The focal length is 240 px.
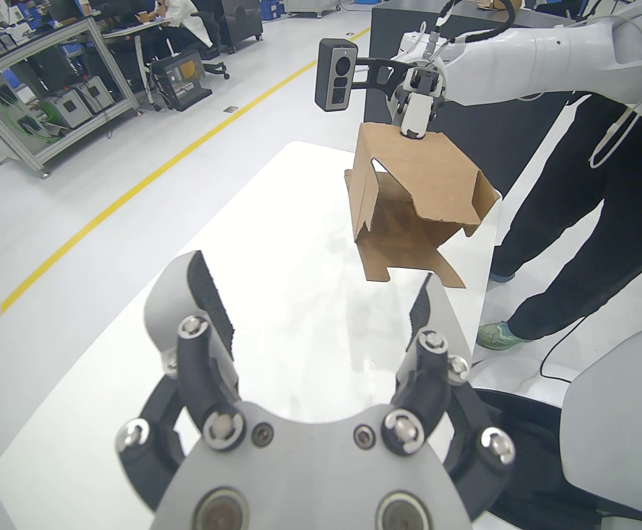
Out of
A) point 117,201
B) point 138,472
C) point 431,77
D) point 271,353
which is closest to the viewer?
point 138,472

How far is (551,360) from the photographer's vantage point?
935mm

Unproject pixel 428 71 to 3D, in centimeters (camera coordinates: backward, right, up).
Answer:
(-21.0, 10.7, 18.1)

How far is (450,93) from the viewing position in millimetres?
316

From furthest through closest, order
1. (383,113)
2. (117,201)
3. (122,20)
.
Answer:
(122,20), (117,201), (383,113)

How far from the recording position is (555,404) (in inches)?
22.38

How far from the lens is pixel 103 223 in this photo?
1.571 m

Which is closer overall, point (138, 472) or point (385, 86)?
point (138, 472)

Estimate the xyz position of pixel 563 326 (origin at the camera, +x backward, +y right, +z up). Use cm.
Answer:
(-78.0, 88.2, -20.8)

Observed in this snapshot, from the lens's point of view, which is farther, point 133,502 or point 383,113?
point 383,113

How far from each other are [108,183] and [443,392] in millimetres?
2508

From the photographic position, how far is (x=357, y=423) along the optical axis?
62 millimetres

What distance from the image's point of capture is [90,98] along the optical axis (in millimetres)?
2064

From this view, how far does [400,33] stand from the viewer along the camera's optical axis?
82.2cm

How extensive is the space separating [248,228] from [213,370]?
505 mm

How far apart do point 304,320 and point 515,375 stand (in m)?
0.654

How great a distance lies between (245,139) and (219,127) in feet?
1.196

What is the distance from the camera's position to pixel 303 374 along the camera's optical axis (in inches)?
14.68

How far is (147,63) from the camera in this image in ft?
7.440

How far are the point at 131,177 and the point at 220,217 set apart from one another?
6.028 feet

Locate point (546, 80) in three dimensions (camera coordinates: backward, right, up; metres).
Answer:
(-0.285, 0.317, 0.253)

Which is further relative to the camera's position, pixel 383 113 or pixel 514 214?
pixel 514 214

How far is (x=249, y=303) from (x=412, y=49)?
0.455 m
